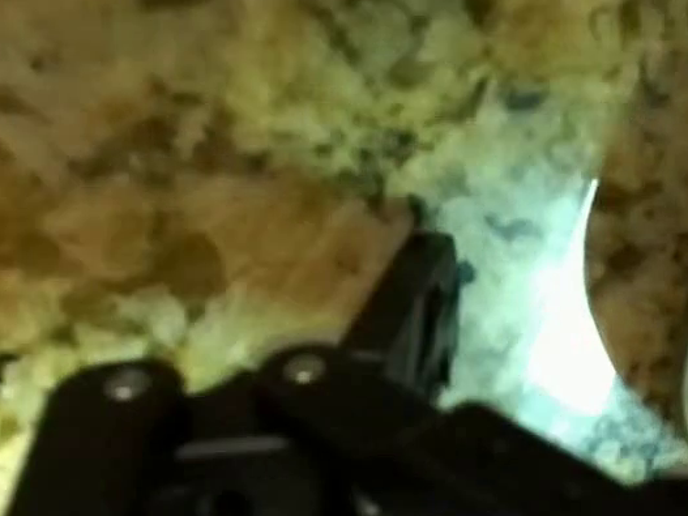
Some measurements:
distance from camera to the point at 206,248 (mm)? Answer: 145 mm.
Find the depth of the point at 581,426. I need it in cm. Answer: Roughly 17.4 cm.
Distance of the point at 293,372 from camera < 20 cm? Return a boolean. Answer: True
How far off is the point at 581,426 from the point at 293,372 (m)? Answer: Around 0.078 m.
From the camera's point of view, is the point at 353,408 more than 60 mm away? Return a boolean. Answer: True
